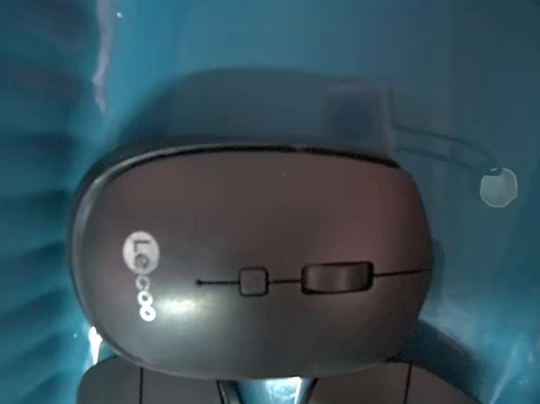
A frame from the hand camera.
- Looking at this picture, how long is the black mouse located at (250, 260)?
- At full length, the black mouse located at (250, 260) measures close to 3 in.
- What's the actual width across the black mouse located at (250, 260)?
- The black mouse located at (250, 260) has a width of 2 in.
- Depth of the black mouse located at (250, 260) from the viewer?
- Relative to the camera, the black mouse located at (250, 260) sits at a depth of 4 in.
